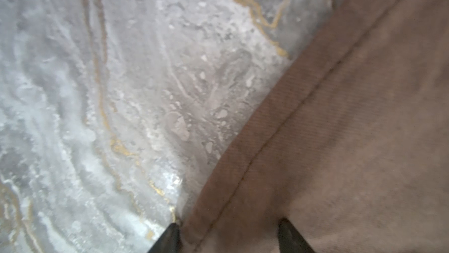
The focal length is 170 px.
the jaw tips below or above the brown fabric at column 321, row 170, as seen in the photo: below
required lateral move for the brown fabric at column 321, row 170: right
